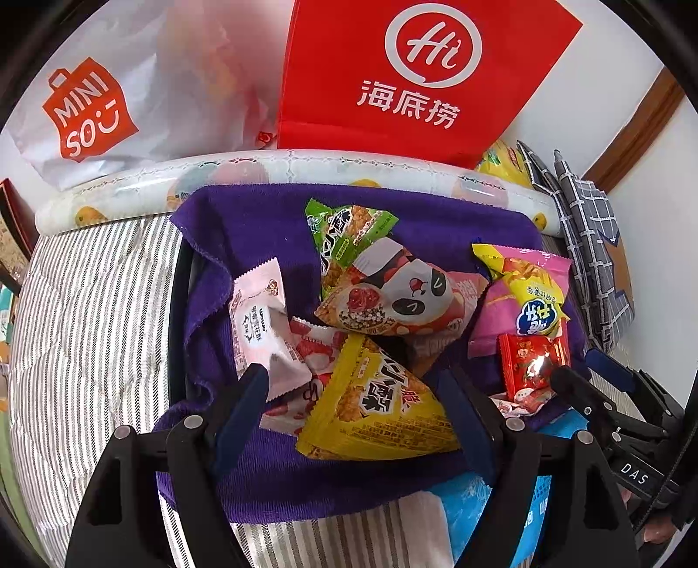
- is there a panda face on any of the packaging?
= Yes, one of the snack packets has a cartoon panda on it.
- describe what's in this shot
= Several colorful snack packets sit on a purple cloth over striped bedding, with shopping bags behind and black gripper jaws in the foreground.
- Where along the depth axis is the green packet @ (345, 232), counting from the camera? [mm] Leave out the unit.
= 149
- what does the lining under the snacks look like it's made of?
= It looks like soft fabric, similar to a towel.
